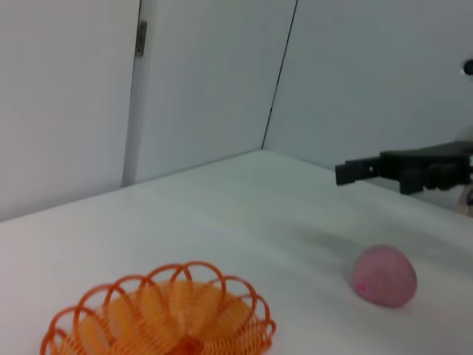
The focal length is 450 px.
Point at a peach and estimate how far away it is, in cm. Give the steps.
Pixel: (384, 276)
Opposite edges: (373, 303), (397, 248)
Size in pixels = √((397 − 373)² + (303 − 248)²) = 60 px
True size ≈ 6.2 cm
Distance = focal length × true size / size in pixels = 450 × 6.2 / 60 = 46.5 cm
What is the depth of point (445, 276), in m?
0.565
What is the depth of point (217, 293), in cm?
35.3
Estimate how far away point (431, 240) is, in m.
0.664
